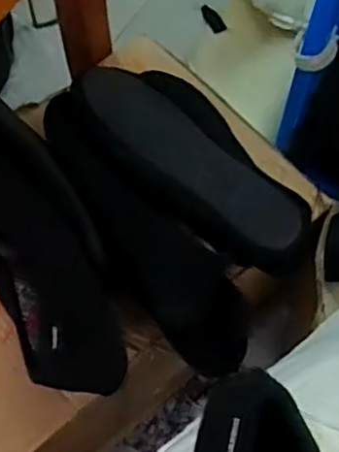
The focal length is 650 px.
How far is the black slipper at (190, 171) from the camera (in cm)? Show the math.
Opposite edges: (74, 84), (299, 255)
Actual size parallel to the image plane ≈ 27.2 cm
Size in pixels = √((299 − 74)² + (255 − 84)²) = 283 px
Depth = focal length × actual size / size in pixels = 650 × 27.2 / 283 = 62.5 cm
